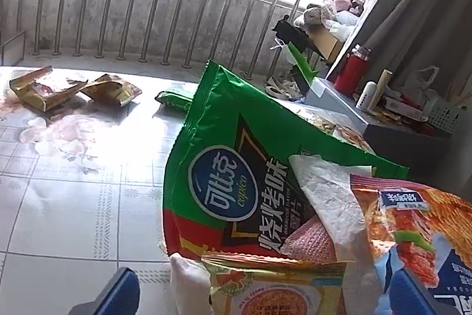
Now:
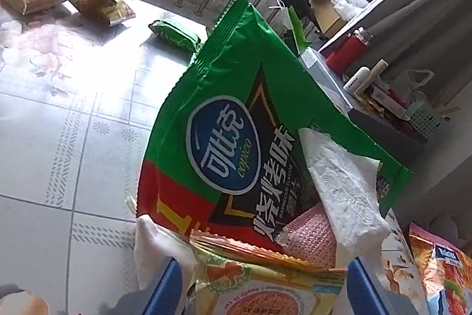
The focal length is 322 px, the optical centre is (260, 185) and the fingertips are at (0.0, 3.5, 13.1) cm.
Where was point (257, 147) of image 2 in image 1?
[252, 180]
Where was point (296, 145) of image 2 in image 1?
[289, 171]
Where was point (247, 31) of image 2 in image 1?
[222, 89]
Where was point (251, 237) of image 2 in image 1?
[256, 251]
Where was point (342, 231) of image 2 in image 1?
[337, 233]
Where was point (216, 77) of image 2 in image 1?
[203, 133]
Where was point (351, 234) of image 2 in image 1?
[347, 234]
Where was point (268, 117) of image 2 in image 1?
[257, 154]
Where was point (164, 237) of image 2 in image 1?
[194, 269]
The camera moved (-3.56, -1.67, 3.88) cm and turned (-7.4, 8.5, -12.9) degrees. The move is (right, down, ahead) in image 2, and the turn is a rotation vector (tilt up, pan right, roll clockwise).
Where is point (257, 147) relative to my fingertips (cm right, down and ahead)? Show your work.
Same point in image 1: (252, 180)
Lens distortion: small
With the camera's turn undone = (252, 180) rotated by (7.4, -8.5, 12.9) degrees = (210, 131)
Disparity in x = 210 - 257 = -47 px
Pixels from centre = 210 - 260 = -50 px
Depth = (focal length × move right - pixels from centre × move ahead) / disparity = (322 × (-3.56) - (-50) × 3.88) / (-47) = (-1146.32 - (-194)) / (-47) = -952.32 / (-47) = 20.3 cm
Right of the camera = (x - centre x) × depth / focal length = (257 - 260) × 20.3 / 322 = -0.2 cm
Down from the camera = (y - centre y) × depth / focal length = (147 - 185) × 20.3 / 322 = -2.4 cm
Offset = (right, down, depth) - fingertips = (-0.2, -2.4, 20.3) - (0.0, 3.5, 13.1) = (-0.2, -5.9, 7.2) cm
Between the fingers? no
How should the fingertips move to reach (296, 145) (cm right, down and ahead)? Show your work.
Same point in image 1: (289, 171)
Lens distortion: small
With the camera's turn undone = (289, 171) rotated by (7.4, -8.5, 12.9) degrees = (249, 131)
Disparity in x = 249 - 296 = -47 px
Pixels from centre = 249 - 260 = -11 px
Depth = (focal length × move right - pixels from centre × move ahead) / disparity = (322 × (-3.56) - (-11) × 3.88) / (-47) = (-1146.32 - (-42.68)) / (-47) = -1103.64 / (-47) = 23.5 cm
Right of the camera = (x - centre x) × depth / focal length = (296 - 260) × 23.5 / 322 = 2.6 cm
Down from the camera = (y - centre y) × depth / focal length = (145 - 185) × 23.5 / 322 = -2.9 cm
Offset = (right, down, depth) - fingertips = (2.6, -2.9, 23.5) - (0.0, 3.5, 13.1) = (2.6, -6.4, 10.4) cm
Between the fingers? no
